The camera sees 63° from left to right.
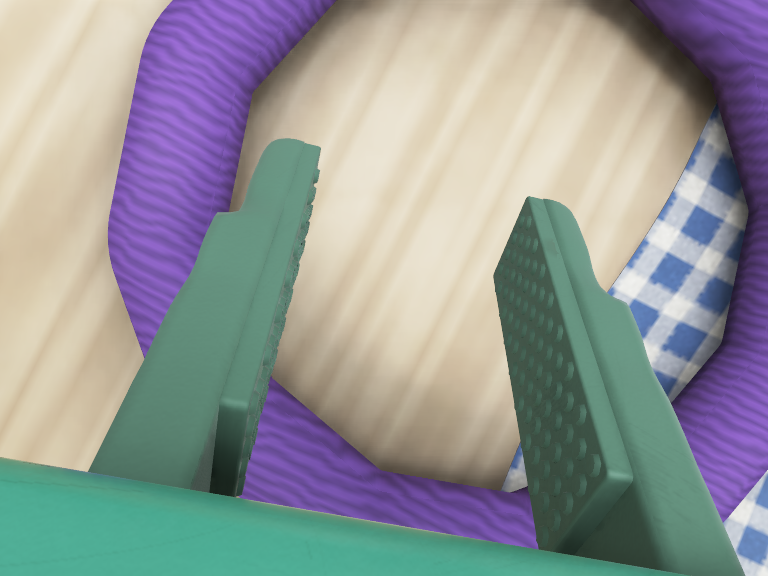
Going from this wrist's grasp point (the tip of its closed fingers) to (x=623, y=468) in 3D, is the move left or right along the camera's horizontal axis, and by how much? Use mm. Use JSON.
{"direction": "right", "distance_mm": 23}

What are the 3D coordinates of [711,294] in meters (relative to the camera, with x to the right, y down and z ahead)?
(0.117, 0.002, 0.225)

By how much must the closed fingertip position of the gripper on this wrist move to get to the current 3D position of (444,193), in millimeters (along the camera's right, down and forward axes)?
(14, -10, 71)

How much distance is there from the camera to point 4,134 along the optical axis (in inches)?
7.88

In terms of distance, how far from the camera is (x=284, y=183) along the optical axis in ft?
0.36

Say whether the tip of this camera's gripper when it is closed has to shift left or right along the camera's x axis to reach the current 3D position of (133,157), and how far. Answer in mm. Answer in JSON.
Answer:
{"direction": "left", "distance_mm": 77}

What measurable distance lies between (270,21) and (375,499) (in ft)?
0.47

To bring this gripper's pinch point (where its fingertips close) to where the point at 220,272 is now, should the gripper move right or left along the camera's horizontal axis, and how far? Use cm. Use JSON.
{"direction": "left", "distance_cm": 2.9}

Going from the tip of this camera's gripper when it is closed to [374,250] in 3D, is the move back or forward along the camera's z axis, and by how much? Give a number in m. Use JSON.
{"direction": "forward", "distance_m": 0.069}

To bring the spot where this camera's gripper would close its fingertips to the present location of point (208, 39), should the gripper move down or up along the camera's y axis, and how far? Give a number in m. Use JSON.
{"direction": "up", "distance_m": 0.046}

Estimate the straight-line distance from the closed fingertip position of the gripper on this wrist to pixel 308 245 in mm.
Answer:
75

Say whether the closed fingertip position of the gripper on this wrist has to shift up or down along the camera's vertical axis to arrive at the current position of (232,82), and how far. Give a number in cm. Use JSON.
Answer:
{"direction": "up", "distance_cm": 3.6}

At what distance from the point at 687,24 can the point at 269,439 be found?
18.2 cm

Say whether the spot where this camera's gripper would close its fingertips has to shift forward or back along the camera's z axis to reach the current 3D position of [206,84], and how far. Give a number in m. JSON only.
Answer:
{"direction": "forward", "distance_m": 0.031}

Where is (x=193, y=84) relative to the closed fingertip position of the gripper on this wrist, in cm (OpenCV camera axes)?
(-5.9, -3.4, 2.9)

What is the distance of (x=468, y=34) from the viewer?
215mm

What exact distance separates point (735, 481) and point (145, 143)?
0.20 m

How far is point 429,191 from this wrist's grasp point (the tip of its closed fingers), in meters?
0.07

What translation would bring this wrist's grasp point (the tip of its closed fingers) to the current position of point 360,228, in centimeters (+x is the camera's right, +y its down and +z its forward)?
(-1.5, 0.2, 6.9)

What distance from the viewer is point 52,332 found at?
20.4 cm
